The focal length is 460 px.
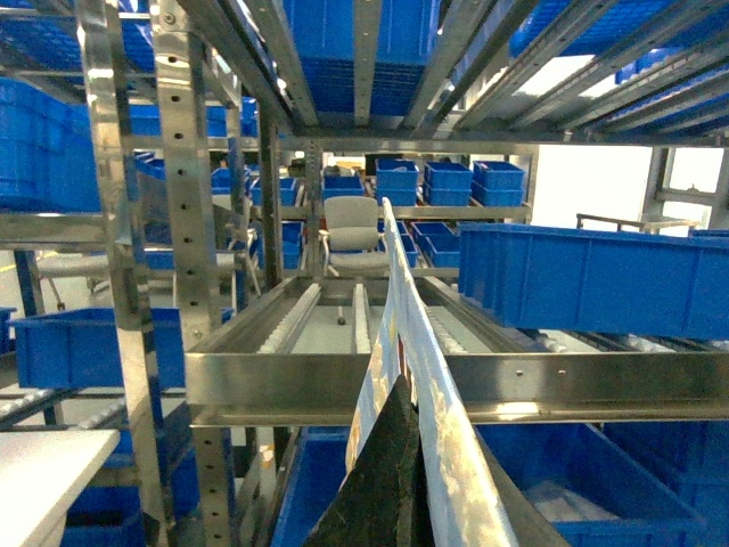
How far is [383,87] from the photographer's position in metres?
1.033

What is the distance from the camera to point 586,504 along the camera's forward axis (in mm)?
1151

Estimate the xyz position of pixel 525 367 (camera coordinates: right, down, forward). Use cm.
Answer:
(20.2, 11.1, 61.1)

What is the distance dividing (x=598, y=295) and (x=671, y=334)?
5.82 inches

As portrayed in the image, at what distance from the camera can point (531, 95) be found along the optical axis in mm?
1072

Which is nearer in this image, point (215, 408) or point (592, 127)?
point (215, 408)

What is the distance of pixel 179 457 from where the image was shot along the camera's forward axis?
0.839 metres

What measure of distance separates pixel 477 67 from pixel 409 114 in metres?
0.297

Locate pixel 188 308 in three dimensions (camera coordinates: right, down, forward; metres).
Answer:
(-0.280, 0.036, 0.692)

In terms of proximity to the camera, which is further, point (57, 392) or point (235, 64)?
point (57, 392)

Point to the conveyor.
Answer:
(342, 312)

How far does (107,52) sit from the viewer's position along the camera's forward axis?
58.2 centimetres

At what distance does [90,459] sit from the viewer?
664 mm

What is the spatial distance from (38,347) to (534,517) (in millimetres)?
1372

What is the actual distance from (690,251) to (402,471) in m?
0.847

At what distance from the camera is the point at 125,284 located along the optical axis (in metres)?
0.658

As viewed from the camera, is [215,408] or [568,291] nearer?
[215,408]

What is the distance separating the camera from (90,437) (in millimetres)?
711
